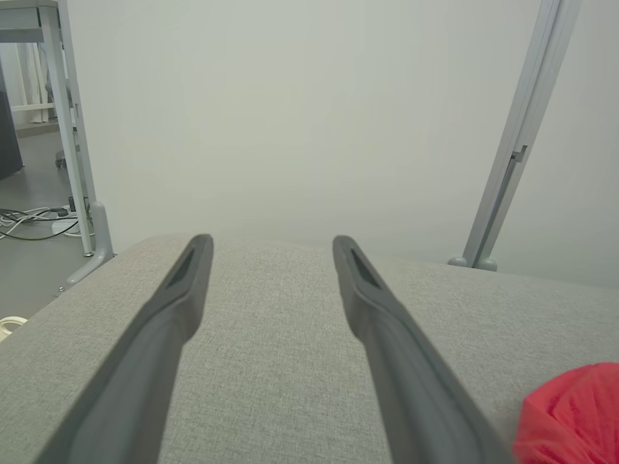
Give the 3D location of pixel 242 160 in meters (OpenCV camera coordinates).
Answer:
(-0.159, -0.170, 0.739)

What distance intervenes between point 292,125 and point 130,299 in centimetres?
49.7

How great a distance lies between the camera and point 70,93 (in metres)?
0.78

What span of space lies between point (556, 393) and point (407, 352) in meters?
0.23

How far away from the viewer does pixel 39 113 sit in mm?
2779

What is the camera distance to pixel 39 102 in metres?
2.75

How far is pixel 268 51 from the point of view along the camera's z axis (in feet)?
2.08

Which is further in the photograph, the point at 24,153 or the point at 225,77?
the point at 24,153

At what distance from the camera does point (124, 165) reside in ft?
2.59

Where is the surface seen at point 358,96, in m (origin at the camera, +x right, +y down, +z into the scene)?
(0.102, -0.279, 0.648)

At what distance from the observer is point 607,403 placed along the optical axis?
20.1 cm

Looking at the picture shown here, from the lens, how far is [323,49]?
61.9 cm

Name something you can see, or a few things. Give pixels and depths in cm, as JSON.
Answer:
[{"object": "garment", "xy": [612, 413], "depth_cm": 19.6}]

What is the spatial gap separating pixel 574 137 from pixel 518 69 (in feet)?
0.60

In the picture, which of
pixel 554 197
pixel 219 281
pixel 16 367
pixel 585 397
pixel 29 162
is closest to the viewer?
pixel 585 397

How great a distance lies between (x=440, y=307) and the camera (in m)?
0.36

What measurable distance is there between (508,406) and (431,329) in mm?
87
